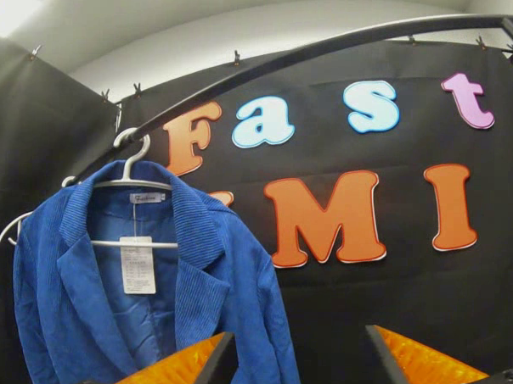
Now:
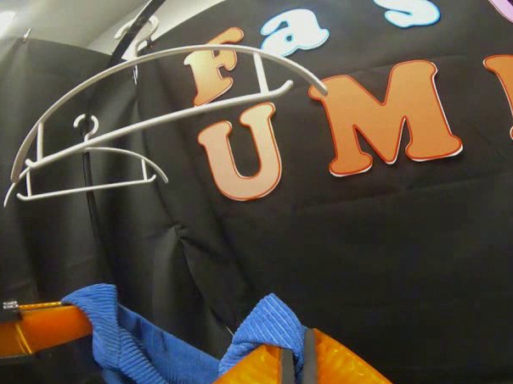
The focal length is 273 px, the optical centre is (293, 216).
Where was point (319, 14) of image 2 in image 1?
[291, 107]
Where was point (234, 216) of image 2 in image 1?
hidden
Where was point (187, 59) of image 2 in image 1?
[166, 125]
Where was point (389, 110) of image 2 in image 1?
[328, 216]
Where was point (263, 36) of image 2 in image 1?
[237, 120]
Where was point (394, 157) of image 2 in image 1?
[326, 257]
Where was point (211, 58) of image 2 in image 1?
[187, 130]
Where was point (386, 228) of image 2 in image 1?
[310, 312]
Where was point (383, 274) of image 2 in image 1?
[304, 348]
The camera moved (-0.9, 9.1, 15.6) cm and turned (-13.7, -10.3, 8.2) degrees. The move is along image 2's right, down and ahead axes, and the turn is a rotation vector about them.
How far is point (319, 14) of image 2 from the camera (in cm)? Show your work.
Match in image 1: (291, 107)
Lens distortion: too large to triangulate
Depth by eye ≈ 65.6 cm
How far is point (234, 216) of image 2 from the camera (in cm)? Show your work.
Match in image 1: hidden, so can't triangulate
Depth by eye ≈ 90.6 cm
